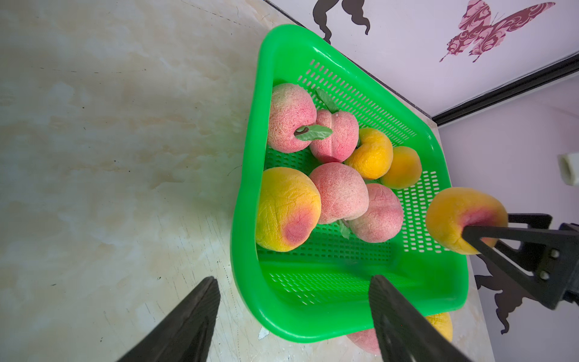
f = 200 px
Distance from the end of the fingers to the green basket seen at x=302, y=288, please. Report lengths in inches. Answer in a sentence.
Distance from the claw tips to the green basket seen at x=302, y=288 is estimated at 4.0 in.

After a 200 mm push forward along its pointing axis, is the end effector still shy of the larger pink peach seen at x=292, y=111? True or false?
false

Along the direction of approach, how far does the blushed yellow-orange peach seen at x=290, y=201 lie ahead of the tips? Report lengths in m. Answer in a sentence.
Along the gripper's pointing direction, the blushed yellow-orange peach seen at x=290, y=201 lies ahead of the fingertips by 0.081 m.

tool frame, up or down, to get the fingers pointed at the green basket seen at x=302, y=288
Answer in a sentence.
In the gripper's frame, the vertical direction toward the green basket seen at x=302, y=288 is down.

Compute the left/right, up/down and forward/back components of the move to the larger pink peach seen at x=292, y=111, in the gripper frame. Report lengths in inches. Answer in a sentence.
In the gripper frame, the offset from the fingertips to the larger pink peach seen at x=292, y=111 is 0.1 in to the right, 1.9 in up and 5.9 in forward.

